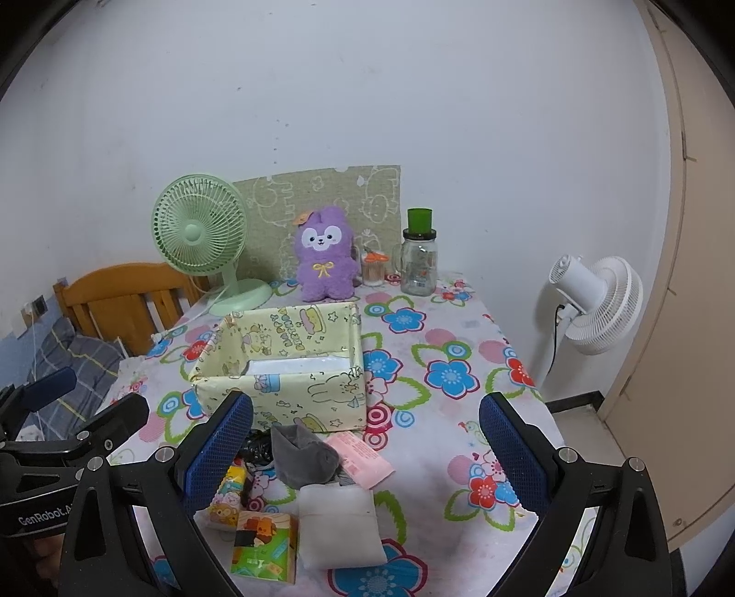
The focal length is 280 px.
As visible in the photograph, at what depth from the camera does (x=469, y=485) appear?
0.796 feet

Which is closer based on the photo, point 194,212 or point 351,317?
point 351,317

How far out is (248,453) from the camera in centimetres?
26.1

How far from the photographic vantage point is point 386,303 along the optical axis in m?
0.59

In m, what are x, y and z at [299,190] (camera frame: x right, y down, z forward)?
(-0.161, -0.305, 0.638)

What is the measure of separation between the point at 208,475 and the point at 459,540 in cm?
24.5

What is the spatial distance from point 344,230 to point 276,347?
33.0 centimetres

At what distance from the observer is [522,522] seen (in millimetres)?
191

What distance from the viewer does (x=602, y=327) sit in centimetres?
50.9

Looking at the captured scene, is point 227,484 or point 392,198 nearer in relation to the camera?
point 227,484

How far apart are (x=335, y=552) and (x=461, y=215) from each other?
2.368 ft

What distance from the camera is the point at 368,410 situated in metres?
0.35

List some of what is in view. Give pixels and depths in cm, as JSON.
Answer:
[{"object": "purple plush", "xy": [325, 255], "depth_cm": 60.0}]

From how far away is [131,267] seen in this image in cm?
67.7

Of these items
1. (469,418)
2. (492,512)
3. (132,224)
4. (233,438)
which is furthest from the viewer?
(132,224)

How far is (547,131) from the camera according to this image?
0.53m

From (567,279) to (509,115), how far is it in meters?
0.45

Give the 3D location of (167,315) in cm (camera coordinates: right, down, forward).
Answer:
(-65.4, 0.2, 77.1)
